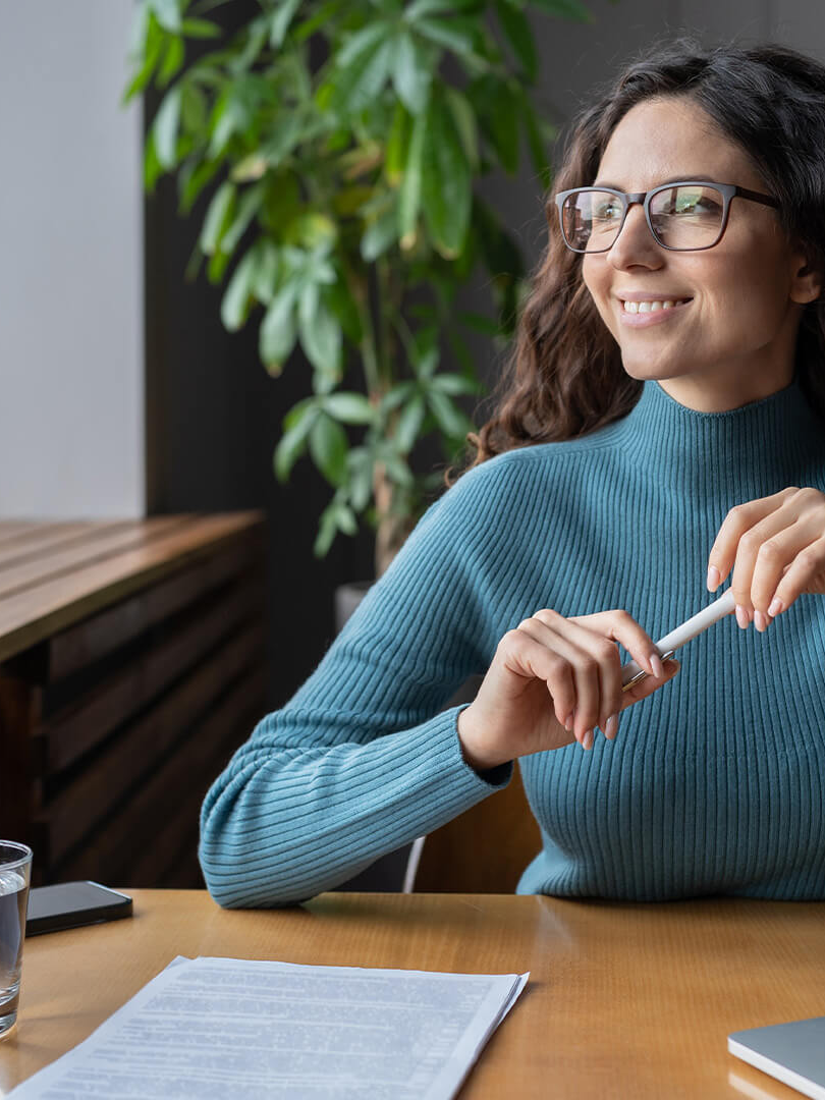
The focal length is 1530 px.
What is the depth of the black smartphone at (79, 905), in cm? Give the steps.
Opposite edges: (26, 921), (132, 900)
Physical size parallel to the image plane ≈ 7.6 cm
Apparent size = √((132 - 26)² + (921 - 900)²) = 108 px
Distance from the camera = focal length · physical size / apparent size = 1530 · 7.6 / 108 = 107.7 cm
